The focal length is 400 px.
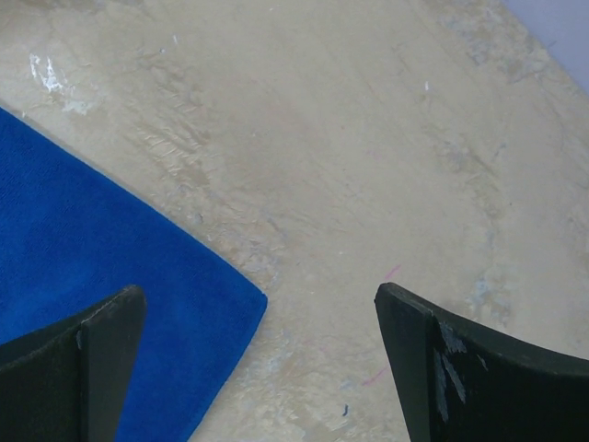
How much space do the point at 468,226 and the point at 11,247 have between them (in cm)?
32.4

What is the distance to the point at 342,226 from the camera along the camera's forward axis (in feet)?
0.956

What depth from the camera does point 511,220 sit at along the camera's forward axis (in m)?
0.358

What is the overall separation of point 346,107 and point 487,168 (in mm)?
142

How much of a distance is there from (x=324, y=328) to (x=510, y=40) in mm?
332

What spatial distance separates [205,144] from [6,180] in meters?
0.116

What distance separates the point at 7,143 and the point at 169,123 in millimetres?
92

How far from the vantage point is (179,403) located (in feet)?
0.722

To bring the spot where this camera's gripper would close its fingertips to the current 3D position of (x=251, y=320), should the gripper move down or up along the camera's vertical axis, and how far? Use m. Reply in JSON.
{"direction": "down", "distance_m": 0.033}

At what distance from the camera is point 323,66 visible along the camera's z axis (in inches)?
12.08

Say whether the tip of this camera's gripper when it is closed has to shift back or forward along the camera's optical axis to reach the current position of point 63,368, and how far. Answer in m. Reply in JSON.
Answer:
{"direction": "back", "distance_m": 0.064}

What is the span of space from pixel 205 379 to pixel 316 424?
3.30 inches

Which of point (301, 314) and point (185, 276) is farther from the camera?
point (301, 314)

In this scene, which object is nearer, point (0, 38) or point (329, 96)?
point (0, 38)

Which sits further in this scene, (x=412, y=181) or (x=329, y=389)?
(x=412, y=181)

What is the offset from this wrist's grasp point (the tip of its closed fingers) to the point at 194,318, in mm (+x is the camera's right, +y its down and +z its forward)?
(-46, 28, 81)

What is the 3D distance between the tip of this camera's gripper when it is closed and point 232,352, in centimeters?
10.3

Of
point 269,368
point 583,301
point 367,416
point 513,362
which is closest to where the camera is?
point 513,362

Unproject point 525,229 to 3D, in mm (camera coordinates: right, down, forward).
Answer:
(202, 8, 363)

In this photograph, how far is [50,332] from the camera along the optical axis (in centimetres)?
9.0

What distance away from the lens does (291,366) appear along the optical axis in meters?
0.259

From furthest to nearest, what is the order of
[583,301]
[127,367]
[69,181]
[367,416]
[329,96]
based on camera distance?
[583,301] → [329,96] → [367,416] → [69,181] → [127,367]

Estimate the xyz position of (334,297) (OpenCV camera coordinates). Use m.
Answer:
(0.027, 0.053, 0.279)

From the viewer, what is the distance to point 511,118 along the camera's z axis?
0.379 metres

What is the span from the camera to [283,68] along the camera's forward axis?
29.3 cm

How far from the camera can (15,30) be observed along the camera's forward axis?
22.5cm

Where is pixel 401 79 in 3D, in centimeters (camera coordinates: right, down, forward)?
(8.7, -11.6, 33.5)
